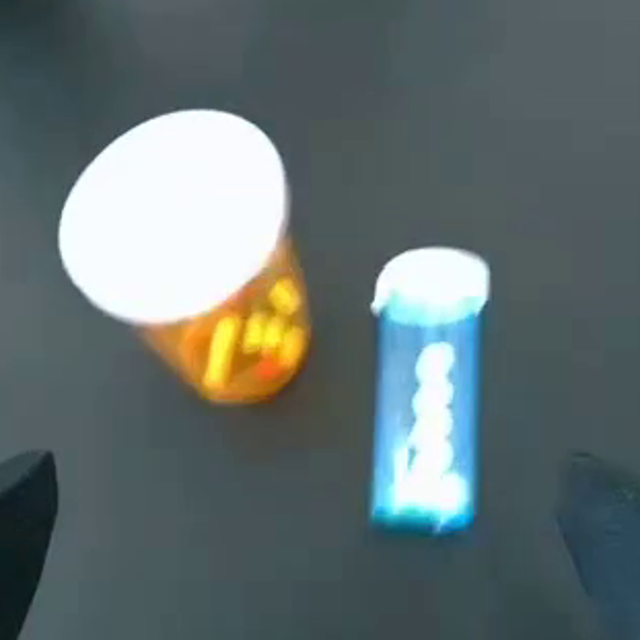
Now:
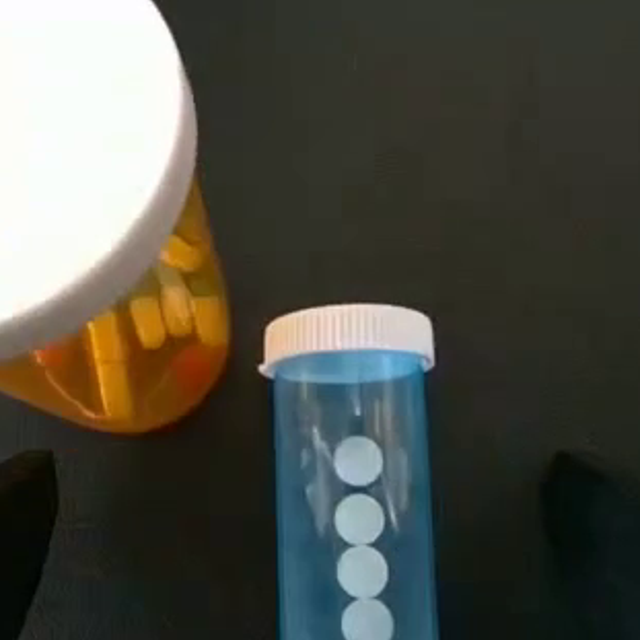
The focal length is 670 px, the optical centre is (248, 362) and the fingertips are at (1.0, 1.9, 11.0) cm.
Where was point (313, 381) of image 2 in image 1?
[406, 324]
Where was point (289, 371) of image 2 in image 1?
[391, 318]
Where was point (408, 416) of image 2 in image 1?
[466, 349]
